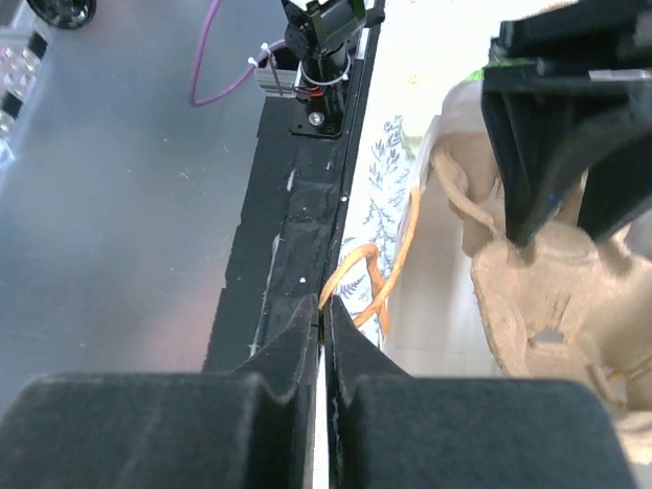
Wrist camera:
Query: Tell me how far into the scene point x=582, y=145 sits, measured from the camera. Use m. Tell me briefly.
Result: Approximately 0.139 metres.
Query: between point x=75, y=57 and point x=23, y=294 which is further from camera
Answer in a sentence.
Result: Point x=75, y=57 is further.
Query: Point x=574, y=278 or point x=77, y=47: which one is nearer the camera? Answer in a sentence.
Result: The nearer one is point x=574, y=278.
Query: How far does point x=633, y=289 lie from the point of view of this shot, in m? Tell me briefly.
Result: About 0.192 metres from the camera.
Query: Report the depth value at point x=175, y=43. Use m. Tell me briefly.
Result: Maybe 0.619 metres.
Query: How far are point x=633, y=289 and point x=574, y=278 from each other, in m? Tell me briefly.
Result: 0.029 metres
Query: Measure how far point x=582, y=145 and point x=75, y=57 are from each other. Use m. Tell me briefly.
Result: Straight line: 0.735 metres.
